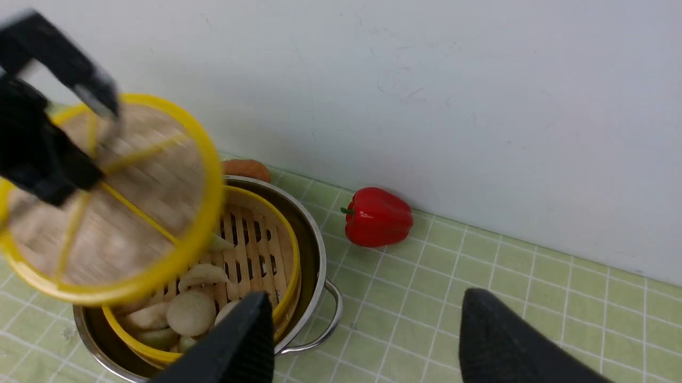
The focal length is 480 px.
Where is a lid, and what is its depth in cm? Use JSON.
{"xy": [96, 250], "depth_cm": 44.7}
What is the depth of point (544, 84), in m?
0.489
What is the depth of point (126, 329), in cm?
50.8
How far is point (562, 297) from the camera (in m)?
0.620
